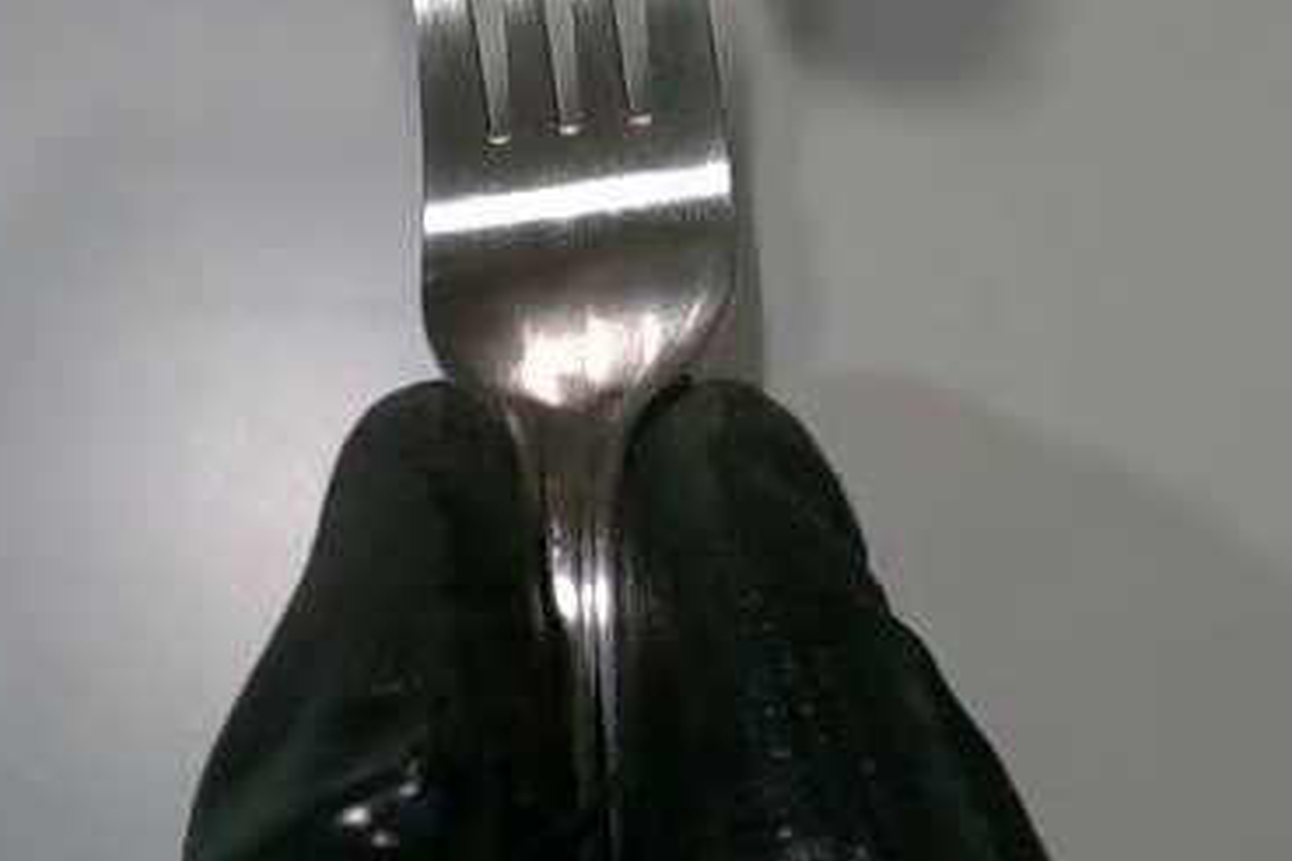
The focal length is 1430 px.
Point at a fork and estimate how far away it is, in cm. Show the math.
Pixel: (582, 194)
Edges: (437, 351), (710, 338)
Size in the image = sqrt((710 - 437)^2 + (351 - 338)^2) = 273 px
Real size: about 2.0 cm
Depth = focal length * real size / size in the image = 1430 * 2.0 / 273 = 10.5 cm
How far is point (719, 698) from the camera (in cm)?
6.6
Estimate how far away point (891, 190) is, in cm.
12.4
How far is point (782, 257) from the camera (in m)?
0.12
